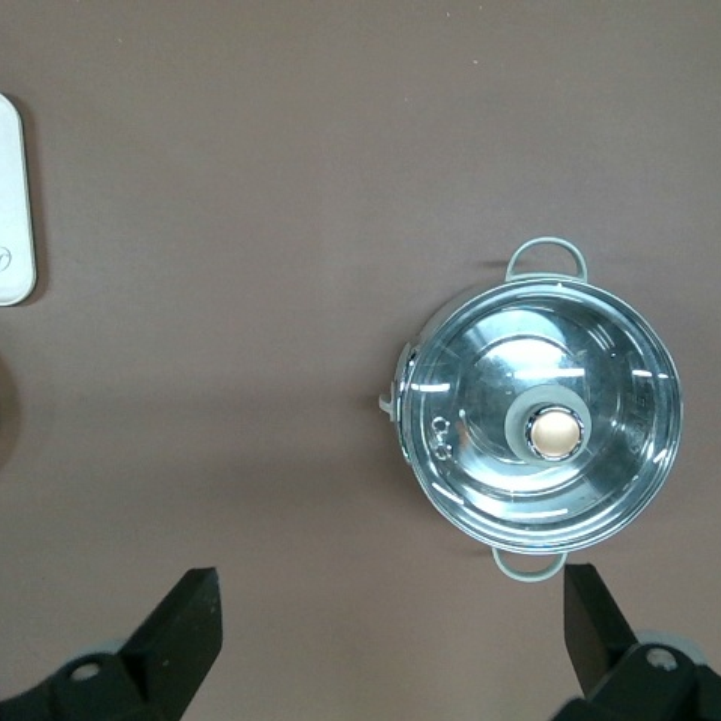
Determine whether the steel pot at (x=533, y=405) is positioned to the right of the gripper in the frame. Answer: Yes
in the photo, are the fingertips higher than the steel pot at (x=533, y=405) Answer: No.
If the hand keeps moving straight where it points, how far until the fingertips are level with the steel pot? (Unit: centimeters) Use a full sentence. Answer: The remaining forward travel before the fingers are even with the steel pot is 29.4 centimeters.
